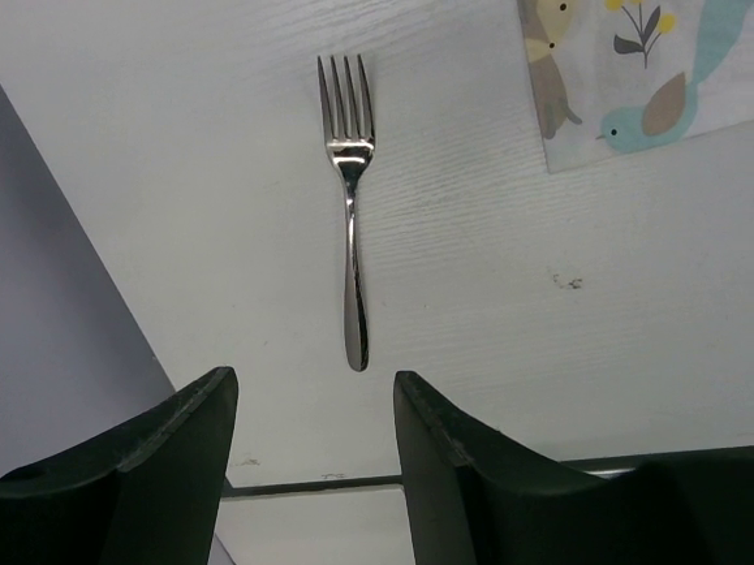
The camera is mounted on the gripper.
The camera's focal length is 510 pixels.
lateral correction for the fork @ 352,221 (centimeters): right 1.5
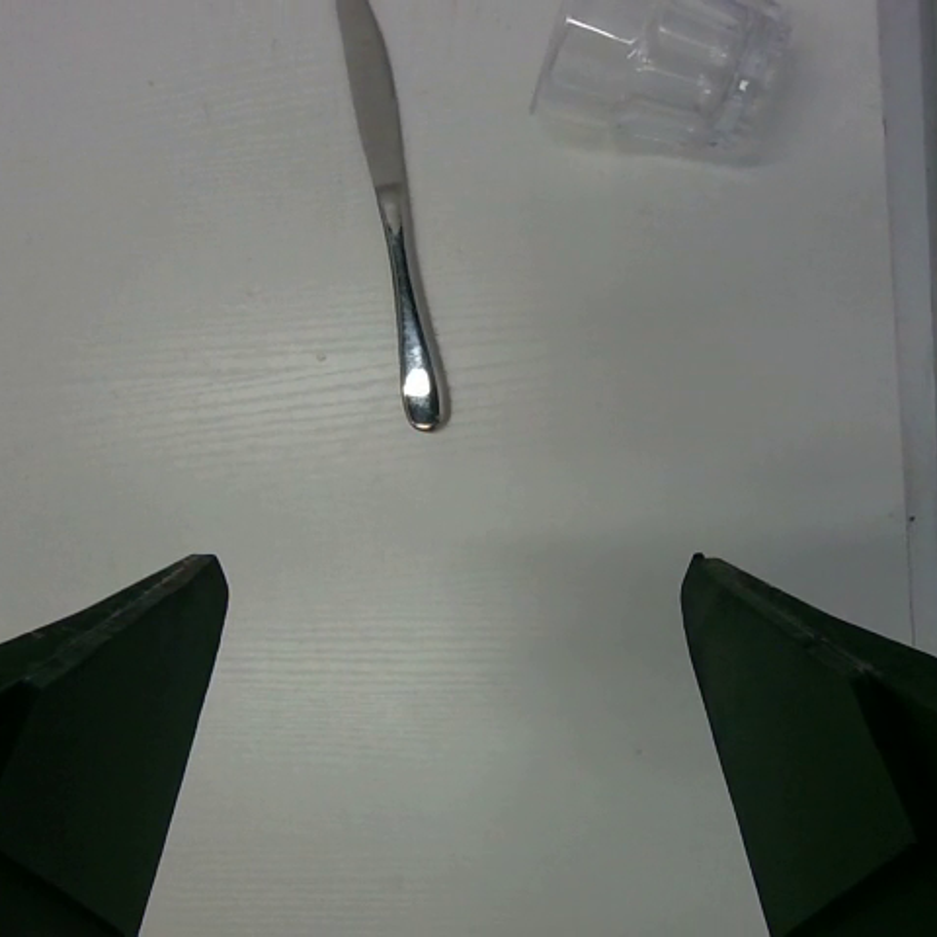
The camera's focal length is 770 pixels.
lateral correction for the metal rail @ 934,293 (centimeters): right 18.0
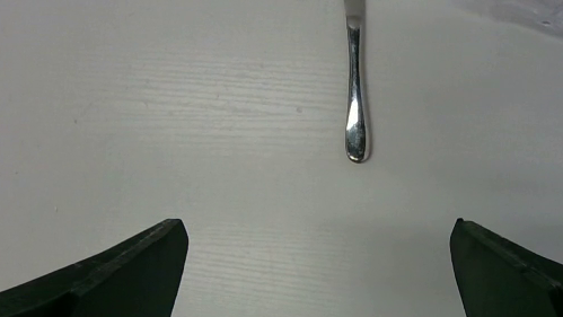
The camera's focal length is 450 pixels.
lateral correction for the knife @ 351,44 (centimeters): right 2.3
